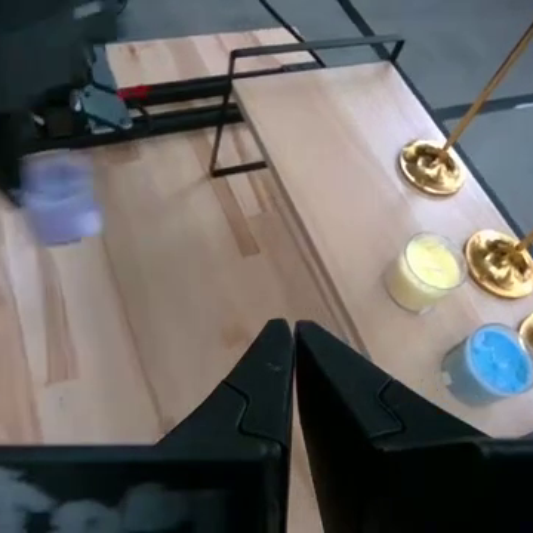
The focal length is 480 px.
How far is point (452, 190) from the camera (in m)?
0.462
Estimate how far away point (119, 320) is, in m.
0.493
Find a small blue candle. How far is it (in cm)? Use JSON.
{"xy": [490, 370], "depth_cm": 33.5}
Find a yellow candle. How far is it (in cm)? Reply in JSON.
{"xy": [425, 274], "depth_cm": 36.2}
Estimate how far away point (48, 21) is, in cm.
20.5
